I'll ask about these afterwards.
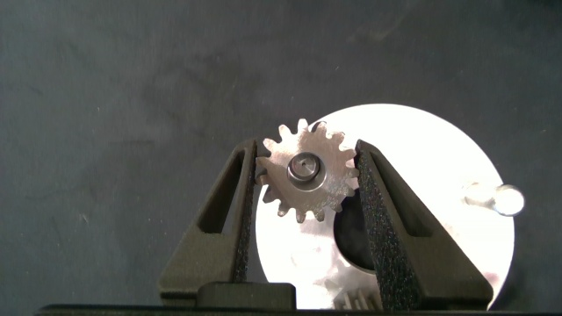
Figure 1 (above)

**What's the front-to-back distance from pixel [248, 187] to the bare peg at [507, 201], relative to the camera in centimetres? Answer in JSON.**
{"answer_cm": 3.2}

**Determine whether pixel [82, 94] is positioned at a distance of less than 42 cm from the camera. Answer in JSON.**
{"answer": true}

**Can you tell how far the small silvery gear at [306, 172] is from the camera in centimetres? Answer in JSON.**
{"answer_cm": 11.3}

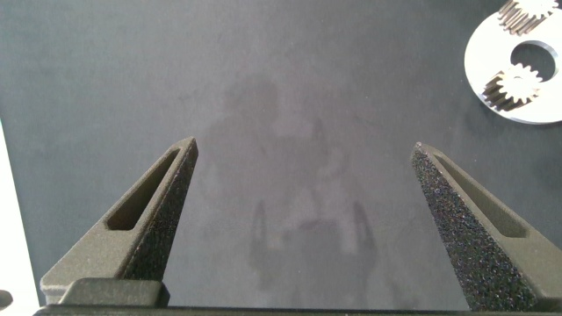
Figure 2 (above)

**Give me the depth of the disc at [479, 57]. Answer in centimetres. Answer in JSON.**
{"answer_cm": 31.4}

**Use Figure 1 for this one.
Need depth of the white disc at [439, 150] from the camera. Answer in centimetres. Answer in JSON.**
{"answer_cm": 15.5}

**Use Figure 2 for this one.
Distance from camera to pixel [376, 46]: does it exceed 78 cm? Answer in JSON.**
{"answer": false}

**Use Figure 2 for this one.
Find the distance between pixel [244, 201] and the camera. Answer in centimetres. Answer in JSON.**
{"answer_cm": 31.4}

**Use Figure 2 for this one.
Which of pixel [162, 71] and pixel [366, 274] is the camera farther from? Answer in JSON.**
{"answer": "pixel [162, 71]"}

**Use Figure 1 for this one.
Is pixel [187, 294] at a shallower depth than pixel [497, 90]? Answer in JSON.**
{"answer": true}

